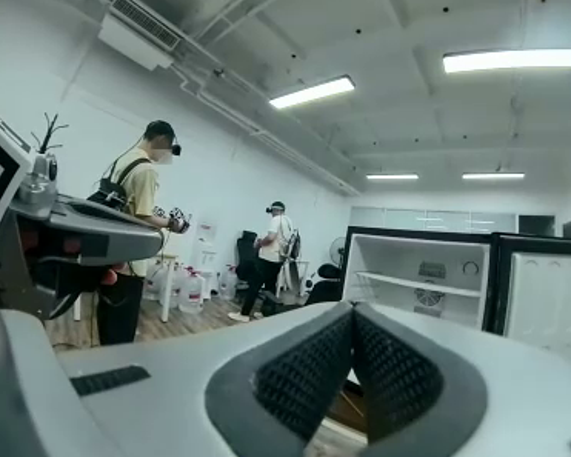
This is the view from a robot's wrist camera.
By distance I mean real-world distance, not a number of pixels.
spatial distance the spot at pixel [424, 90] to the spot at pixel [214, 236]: 4.0 meters
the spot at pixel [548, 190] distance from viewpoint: 2.9 meters
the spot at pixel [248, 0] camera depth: 1.9 meters
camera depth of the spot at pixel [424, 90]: 2.7 meters
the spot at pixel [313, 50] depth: 2.6 meters
